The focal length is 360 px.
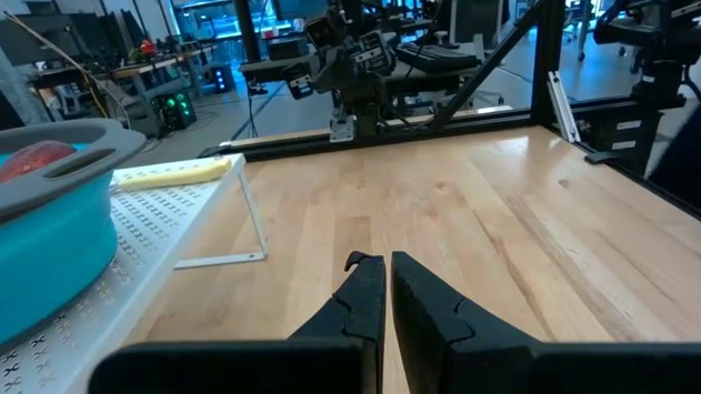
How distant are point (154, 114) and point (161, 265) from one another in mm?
5064

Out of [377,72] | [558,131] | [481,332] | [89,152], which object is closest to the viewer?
[481,332]

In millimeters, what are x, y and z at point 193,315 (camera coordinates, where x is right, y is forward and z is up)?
(-164, 373, -125)

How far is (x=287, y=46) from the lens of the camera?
117.8cm

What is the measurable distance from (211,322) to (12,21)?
477.0 cm

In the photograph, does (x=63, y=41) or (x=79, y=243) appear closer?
(x=79, y=243)

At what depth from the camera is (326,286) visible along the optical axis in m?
0.387

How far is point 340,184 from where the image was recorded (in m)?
0.612

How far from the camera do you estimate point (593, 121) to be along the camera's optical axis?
0.731 m

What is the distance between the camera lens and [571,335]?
11.46 inches

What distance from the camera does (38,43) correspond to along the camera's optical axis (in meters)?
3.662

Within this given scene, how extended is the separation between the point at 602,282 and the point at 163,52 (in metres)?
5.729

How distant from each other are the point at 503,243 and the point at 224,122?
4.651 metres

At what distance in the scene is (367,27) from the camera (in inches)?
24.15

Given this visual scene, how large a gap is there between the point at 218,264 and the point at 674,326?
1.509 ft

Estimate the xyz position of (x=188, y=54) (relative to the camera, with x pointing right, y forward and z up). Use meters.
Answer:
(-2.293, 5.075, 2.008)

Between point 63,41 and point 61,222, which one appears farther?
point 63,41

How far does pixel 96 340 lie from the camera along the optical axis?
170 mm

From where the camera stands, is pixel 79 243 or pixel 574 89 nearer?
pixel 79 243

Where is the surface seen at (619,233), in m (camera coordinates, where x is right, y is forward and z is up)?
(0.302, 0.399, -0.041)

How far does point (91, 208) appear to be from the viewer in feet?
0.609

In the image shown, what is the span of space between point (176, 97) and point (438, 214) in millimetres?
5076

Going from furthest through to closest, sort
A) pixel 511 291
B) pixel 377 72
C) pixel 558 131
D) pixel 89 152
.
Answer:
pixel 558 131, pixel 377 72, pixel 511 291, pixel 89 152
